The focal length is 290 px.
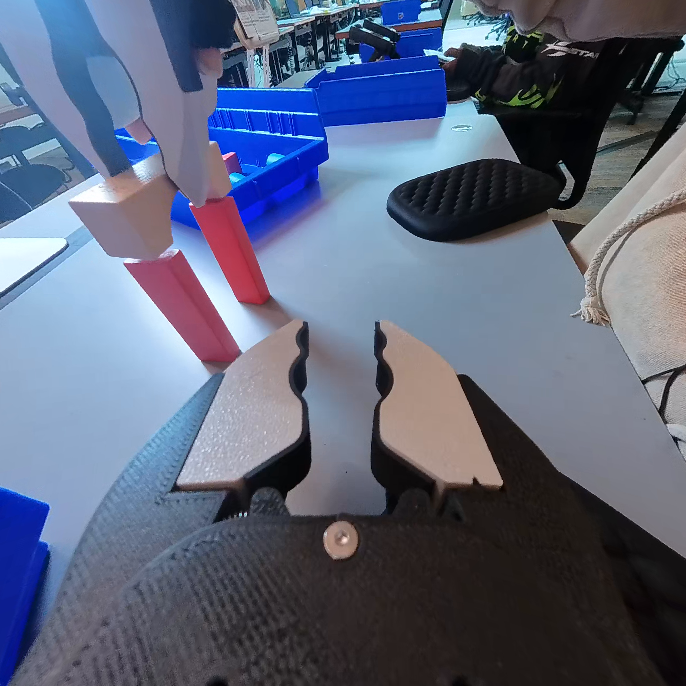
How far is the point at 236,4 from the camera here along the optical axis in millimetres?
790

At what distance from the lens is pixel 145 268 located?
159 mm

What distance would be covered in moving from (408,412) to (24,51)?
0.211m

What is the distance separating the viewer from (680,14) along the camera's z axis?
21.3cm

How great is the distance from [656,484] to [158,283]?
0.285m

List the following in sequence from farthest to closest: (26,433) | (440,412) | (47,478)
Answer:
(26,433) > (47,478) > (440,412)

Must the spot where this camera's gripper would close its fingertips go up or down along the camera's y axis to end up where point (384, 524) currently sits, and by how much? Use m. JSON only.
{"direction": "down", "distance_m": 0.042}

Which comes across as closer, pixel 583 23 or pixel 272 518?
pixel 272 518

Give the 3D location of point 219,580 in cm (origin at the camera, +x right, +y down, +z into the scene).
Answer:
(-1.9, 3.7, 4.5)

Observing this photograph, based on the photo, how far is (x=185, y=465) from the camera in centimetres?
6.6

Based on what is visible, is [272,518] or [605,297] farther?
[605,297]

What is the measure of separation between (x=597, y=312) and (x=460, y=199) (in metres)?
0.179

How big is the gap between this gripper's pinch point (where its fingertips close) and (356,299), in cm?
11.6

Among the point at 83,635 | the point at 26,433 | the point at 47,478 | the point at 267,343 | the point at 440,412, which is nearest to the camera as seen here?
the point at 83,635

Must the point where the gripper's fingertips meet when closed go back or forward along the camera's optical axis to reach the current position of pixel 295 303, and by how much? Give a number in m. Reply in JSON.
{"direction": "forward", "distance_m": 0.117}

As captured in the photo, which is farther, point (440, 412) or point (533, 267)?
point (533, 267)

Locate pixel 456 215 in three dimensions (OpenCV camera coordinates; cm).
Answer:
(11.5, -12.9, 29.1)

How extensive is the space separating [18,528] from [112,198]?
152 mm

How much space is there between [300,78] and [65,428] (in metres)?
1.727

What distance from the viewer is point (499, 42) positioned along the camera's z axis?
364.8 cm

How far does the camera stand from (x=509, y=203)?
0.297 metres

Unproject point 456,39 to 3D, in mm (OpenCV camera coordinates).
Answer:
(1586, -4225, 4011)

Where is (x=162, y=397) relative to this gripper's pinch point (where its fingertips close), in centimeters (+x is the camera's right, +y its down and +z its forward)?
(-13.1, 4.8, 6.5)

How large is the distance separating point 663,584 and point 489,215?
11.36 inches

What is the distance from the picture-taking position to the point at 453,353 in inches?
8.19

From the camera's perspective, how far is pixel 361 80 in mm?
579

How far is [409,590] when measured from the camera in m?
0.044
